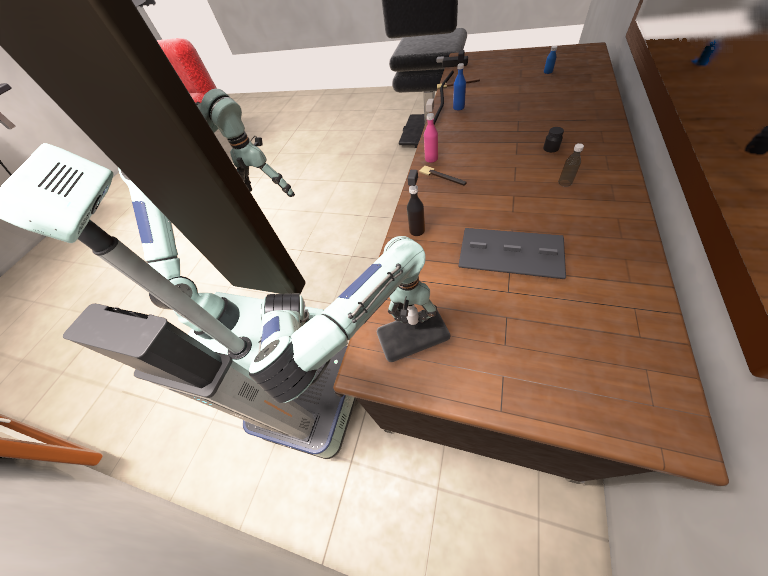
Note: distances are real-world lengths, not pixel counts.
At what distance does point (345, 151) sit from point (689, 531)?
3.49 m

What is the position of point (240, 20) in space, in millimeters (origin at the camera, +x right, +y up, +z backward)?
(-2446, 4559, -5241)

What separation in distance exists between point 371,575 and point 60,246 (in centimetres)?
402.5

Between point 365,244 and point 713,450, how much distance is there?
2.11m

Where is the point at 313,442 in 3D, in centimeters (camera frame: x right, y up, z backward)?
(-33.1, -72.6, -144.5)

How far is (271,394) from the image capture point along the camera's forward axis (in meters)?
0.56

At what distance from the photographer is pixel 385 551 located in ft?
4.54

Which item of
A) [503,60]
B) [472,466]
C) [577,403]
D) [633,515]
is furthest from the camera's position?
[503,60]

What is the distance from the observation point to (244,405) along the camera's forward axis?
979 mm

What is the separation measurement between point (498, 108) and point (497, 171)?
0.57 m

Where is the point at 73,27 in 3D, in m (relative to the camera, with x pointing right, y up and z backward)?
(-0.550, 0.461, -0.544)

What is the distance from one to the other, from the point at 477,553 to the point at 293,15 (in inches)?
272.09

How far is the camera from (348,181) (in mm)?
2986

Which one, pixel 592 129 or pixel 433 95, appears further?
pixel 433 95

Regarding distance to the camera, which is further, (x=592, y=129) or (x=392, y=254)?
(x=592, y=129)

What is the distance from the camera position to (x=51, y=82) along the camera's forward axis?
0.66 m

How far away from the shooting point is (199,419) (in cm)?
186.2

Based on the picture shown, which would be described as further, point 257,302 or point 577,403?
point 257,302

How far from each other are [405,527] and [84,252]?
12.095ft

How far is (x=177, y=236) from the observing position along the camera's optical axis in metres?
2.90

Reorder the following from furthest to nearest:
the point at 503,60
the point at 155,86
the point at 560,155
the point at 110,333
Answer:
the point at 503,60 > the point at 560,155 > the point at 110,333 > the point at 155,86

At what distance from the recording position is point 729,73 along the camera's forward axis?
3.016ft

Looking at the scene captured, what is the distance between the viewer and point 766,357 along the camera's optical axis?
2.268 ft
